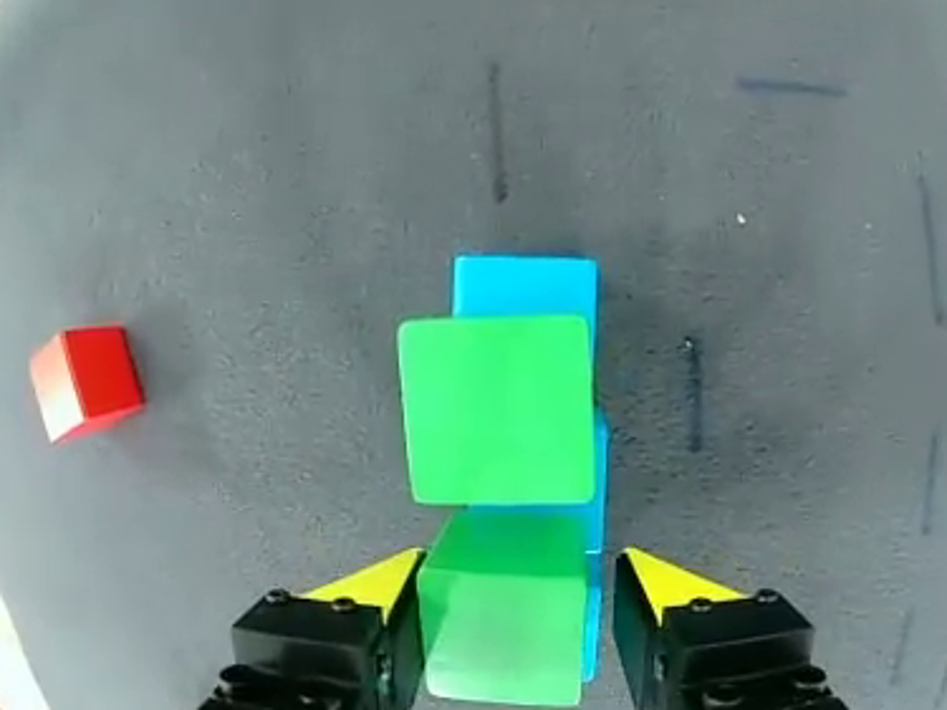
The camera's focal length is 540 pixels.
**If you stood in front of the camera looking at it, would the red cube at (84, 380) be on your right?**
yes

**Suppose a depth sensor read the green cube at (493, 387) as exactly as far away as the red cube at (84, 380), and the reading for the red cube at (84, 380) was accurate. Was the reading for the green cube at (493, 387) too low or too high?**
too high

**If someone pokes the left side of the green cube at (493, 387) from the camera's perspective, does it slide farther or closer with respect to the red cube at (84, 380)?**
farther

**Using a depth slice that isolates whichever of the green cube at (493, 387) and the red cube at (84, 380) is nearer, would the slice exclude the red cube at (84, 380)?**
yes

